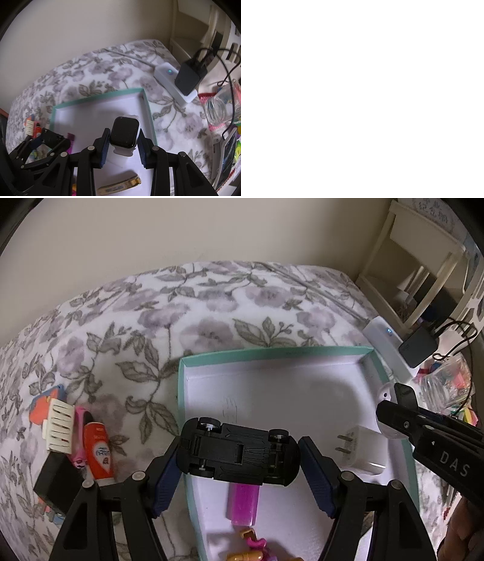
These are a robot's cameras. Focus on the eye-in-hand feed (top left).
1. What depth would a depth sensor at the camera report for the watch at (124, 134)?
~0.098 metres
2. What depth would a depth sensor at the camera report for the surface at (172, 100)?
~0.189 metres
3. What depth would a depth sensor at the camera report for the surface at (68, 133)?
~0.181 metres
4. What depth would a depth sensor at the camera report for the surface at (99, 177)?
~0.141 metres
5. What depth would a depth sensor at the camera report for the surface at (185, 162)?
~0.052 metres
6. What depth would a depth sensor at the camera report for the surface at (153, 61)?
~0.247 metres
